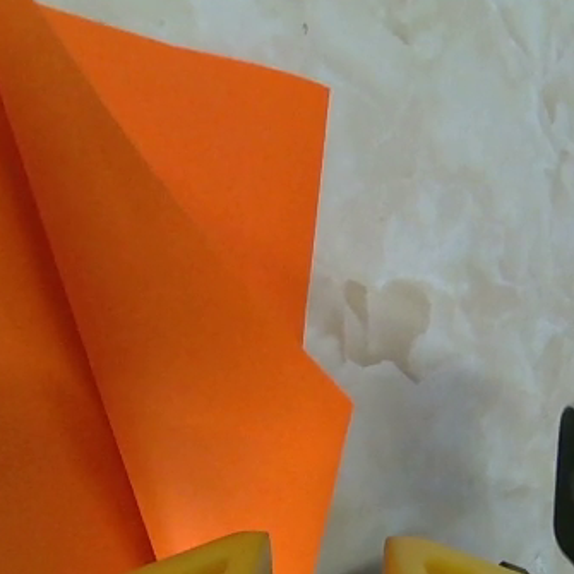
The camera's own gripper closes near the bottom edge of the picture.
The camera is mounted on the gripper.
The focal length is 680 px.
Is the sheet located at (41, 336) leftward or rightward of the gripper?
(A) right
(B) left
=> B
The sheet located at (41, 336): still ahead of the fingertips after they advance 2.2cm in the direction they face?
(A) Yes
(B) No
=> A
